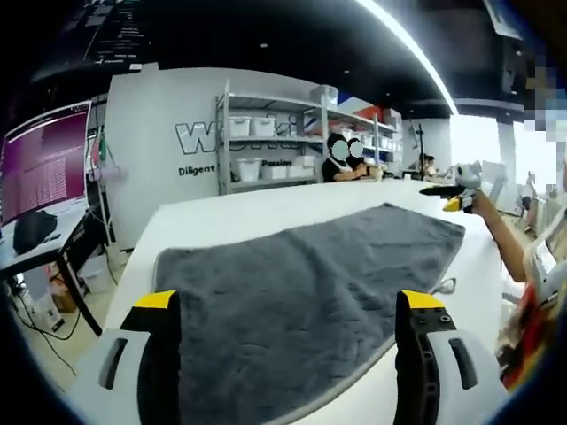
- How far from the camera would you say the seated person at (341, 164) is? [inches] Answer in JSON.
- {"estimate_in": 71.8}
- I'm trying to tell which is farther from the camera, point (204, 219) or the grey towel at (301, 274). Answer in JSON.
- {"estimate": "point (204, 219)"}
- Along the optical axis, what's the offset from the white table at (239, 212) to point (150, 172)? [inches] Answer in JSON.
- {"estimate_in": 52.1}
- From where this photo was taken, how far away is point (156, 301)? [inches] Answer in JSON.
- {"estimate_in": 3.2}
- Let me check the distance from the white table at (239, 212) to the grey towel at (301, 274). [inches] Answer in JSON.
- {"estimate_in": 17.1}
- Work out how far point (236, 91) is from the camera's viewpoint. [inches] Answer in JSON.
- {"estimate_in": 93.8}
- Can you tell how far point (266, 339) is from the camera? [inches] Answer in JSON.
- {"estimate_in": 5.8}
- what is distance of point (330, 339) to the camera
[inches] Answer in JSON.
- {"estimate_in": 5.6}
